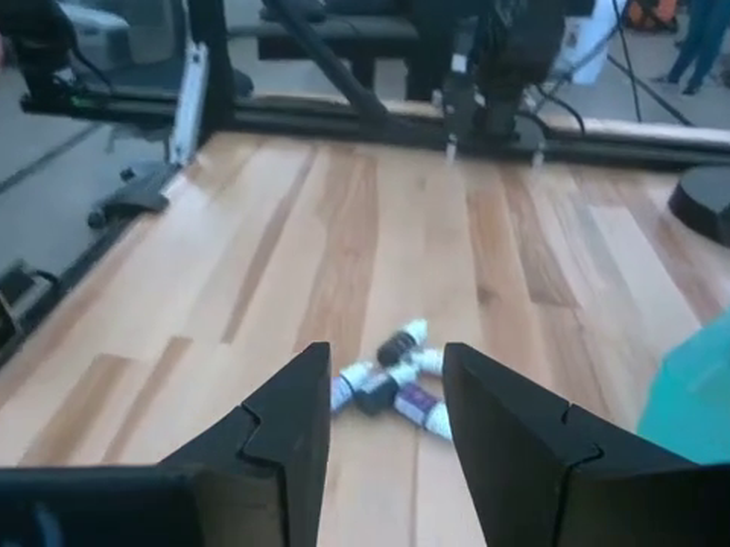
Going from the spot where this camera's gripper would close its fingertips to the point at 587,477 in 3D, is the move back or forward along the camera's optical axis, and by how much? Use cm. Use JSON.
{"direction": "back", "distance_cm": 5.3}

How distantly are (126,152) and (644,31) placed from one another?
16.280ft

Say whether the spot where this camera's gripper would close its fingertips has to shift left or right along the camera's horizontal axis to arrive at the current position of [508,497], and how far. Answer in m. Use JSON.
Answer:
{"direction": "right", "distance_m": 0.017}

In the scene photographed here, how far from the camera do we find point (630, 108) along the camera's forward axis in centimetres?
330.0

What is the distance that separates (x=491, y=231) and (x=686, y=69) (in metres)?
4.09

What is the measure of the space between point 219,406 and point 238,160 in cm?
36.0

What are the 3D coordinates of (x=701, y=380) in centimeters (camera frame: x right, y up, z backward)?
(23.0, -7.3, -34.7)

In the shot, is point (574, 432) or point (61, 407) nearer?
point (574, 432)

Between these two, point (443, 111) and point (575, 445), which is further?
point (443, 111)

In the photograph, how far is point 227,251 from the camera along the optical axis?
1.421ft

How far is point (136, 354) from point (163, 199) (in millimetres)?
207

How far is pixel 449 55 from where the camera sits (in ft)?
3.20

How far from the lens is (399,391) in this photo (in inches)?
12.00

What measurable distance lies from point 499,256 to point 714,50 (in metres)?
4.11

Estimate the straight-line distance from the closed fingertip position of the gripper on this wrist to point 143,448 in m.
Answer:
0.23

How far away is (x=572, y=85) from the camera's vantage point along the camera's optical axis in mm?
3596

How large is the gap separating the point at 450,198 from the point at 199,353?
0.32m

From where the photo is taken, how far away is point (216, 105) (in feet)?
2.06

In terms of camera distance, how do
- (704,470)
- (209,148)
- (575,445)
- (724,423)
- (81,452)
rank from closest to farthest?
1. (704,470)
2. (575,445)
3. (724,423)
4. (81,452)
5. (209,148)

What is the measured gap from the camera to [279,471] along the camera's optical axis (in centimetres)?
5.9

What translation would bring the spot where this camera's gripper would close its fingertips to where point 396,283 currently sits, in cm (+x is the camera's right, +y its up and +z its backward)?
(2.0, 1.1, -30.5)

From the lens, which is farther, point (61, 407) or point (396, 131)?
point (396, 131)

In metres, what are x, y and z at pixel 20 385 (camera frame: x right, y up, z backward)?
(-0.220, -0.072, -0.302)

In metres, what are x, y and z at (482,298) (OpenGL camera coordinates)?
(0.095, -0.020, -0.407)

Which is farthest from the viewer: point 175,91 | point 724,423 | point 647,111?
point 647,111

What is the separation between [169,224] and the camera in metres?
0.46

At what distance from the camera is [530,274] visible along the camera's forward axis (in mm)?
439
